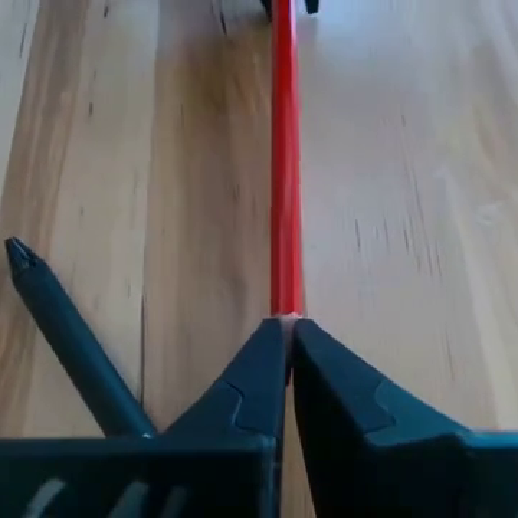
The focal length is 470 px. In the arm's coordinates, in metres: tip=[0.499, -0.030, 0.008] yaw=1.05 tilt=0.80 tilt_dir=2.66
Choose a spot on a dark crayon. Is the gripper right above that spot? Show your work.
Dark crayon: pixel (74, 346)
Spot straight below the gripper: (291, 349)
Error right in the picture ≈ -0.053 m
Error up in the picture ≈ 0.000 m
Picture right, in the arm's axes = (cos(yaw), sin(yaw)) = (cos(1.05), sin(1.05)) = (0.498, 0.867)
Picture up, in the arm's axes = (-sin(yaw), cos(yaw)) = (-0.867, 0.498)
Move = error right × picture right + error up × picture up = -0.053 × (0.498, 0.867) + 0.000 × (-0.867, 0.498) = (-0.026, -0.046) m
New position = tip + move = (0.499, -0.030) + (-0.026, -0.046) = (0.473, -0.076) m
Length of the move = √((-0.026)² + (-0.046)²) = 0.053 m
Lined up (within 0.02 m)? 0.053 ≥ 0.02, so no
